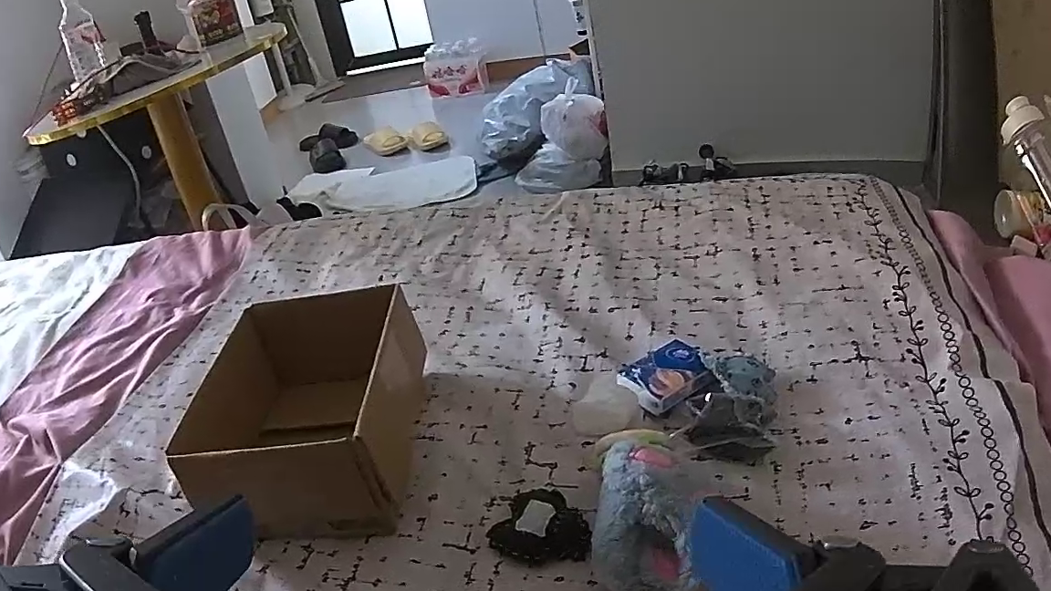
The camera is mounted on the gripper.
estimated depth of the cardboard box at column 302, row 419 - 24.0 inches
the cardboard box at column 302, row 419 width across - 7.4 inches
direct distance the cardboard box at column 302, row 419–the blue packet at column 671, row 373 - 12.9 inches
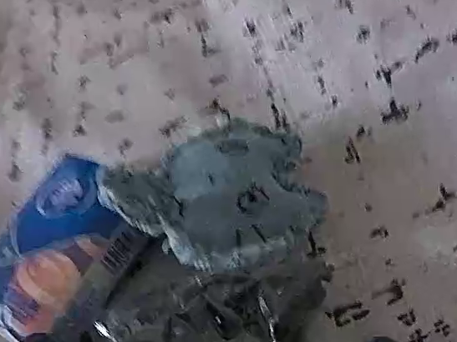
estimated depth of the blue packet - 8.0 inches
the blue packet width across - 2.2 inches
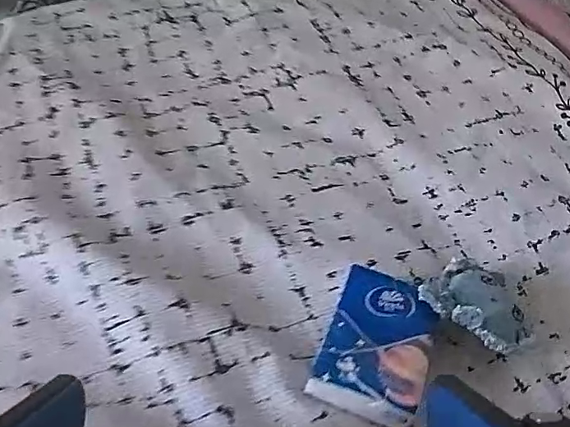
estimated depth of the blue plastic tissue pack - 10.7 inches
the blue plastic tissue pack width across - 2.0 inches
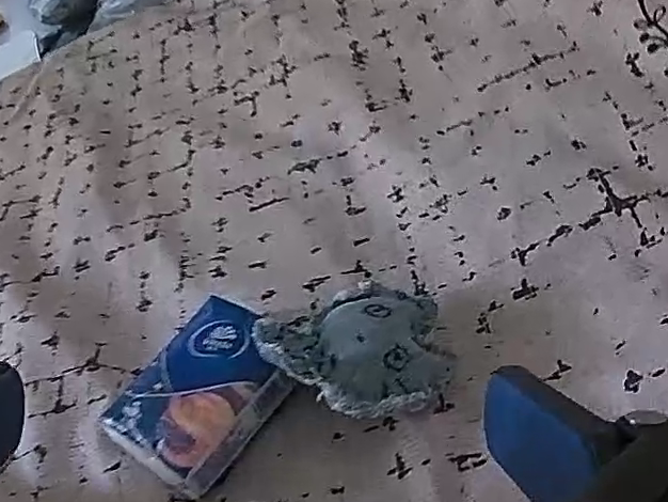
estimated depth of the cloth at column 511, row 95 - 14.0 inches
